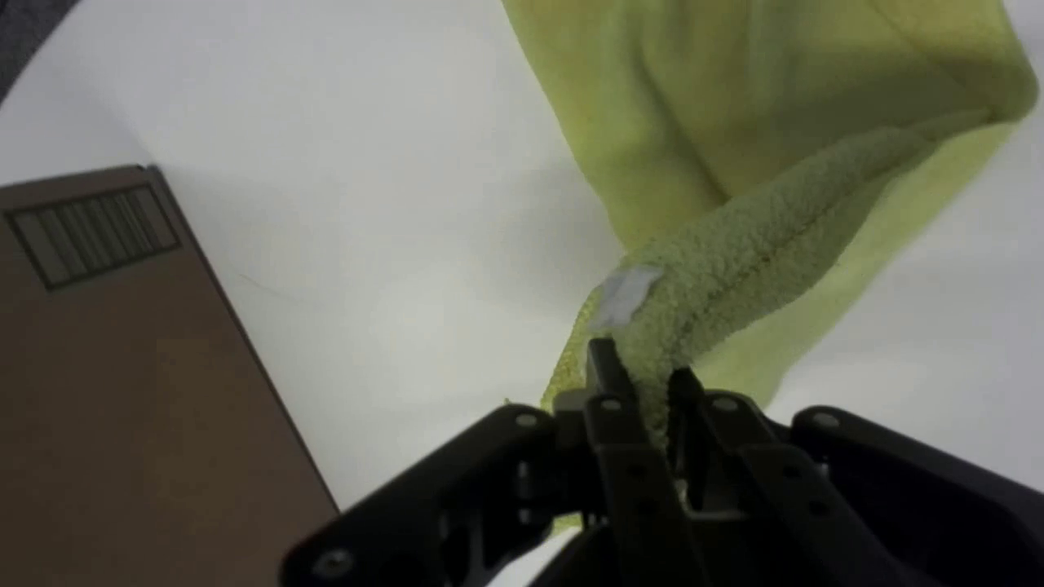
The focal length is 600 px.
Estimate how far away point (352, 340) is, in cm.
34.1
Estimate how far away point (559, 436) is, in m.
0.124
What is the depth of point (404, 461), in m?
0.360
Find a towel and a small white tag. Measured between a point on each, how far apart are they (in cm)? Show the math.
Towel: at (785, 125), depth ≈ 23.6 cm
Small white tag: at (625, 286), depth ≈ 17.3 cm
Gap in the image plane ≈ 9.8 cm
Depth gap = 23.6 - 17.3 = 6.3 cm
Total distance = sqrt(gap in the image plane^2 + depth gap^2) = sqrt(9.8^2 + 6.3^2) = 11.7 cm
